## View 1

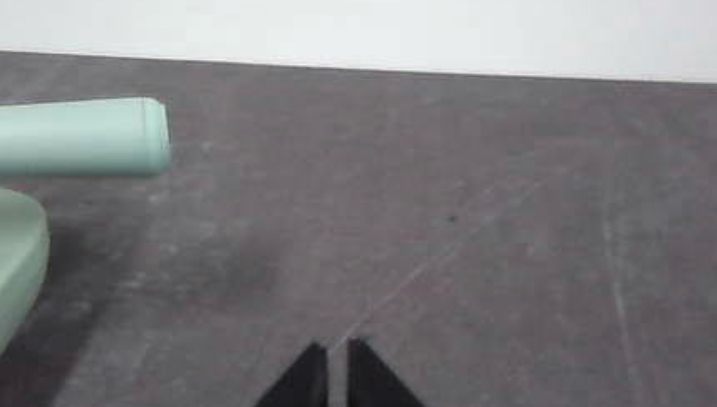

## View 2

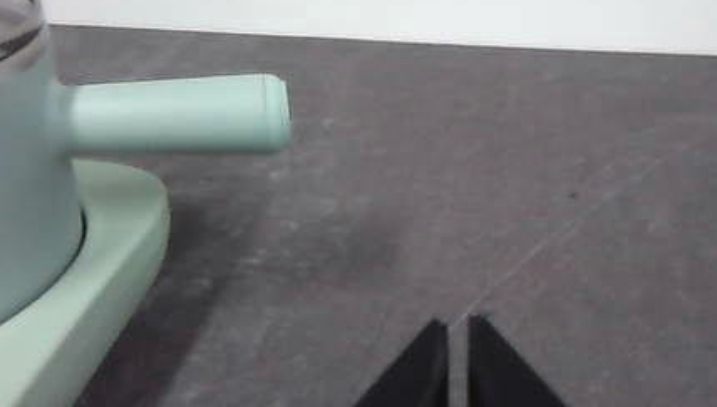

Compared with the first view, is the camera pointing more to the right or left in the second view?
Left.

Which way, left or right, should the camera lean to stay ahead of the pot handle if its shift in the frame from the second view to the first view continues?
Left.

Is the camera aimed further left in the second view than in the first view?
Yes.

